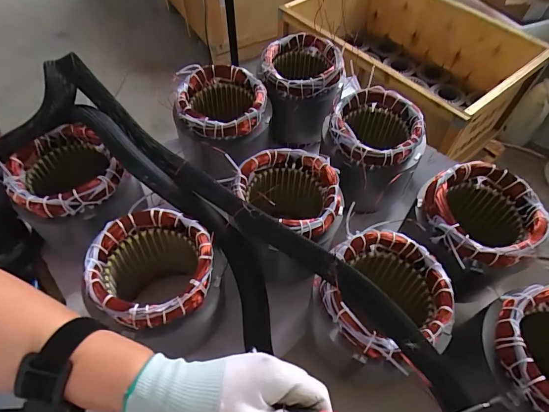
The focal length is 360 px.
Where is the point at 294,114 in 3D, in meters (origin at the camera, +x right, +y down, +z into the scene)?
(0.034, -0.158, 0.618)

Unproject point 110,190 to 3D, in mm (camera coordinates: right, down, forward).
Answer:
(-215, -20, 472)

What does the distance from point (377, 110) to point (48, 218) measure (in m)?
0.494

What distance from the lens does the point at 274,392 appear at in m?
0.266

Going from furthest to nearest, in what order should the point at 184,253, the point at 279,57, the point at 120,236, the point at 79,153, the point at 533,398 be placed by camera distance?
the point at 279,57 → the point at 79,153 → the point at 184,253 → the point at 120,236 → the point at 533,398

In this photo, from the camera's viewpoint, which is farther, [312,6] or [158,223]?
[312,6]

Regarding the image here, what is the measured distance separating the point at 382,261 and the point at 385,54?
132.9cm

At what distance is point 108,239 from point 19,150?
0.610 ft

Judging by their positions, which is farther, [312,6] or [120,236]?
[312,6]

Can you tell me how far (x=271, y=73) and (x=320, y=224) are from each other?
0.282 meters

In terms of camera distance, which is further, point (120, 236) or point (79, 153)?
point (79, 153)

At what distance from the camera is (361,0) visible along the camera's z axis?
155.4cm

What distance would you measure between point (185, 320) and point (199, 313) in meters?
0.018

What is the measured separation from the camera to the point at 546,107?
147.7cm

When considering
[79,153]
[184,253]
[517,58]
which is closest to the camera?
[184,253]

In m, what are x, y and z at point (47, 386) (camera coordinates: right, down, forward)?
(-0.161, 0.127, 0.255)

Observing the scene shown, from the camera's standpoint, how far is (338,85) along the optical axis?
594 mm

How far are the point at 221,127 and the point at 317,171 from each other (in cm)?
15.5

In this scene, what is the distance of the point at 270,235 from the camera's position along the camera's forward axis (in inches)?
16.75

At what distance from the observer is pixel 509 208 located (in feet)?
1.559

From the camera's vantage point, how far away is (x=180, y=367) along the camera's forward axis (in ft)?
0.926

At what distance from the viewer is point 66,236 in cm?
49.3

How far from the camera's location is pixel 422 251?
0.406 meters
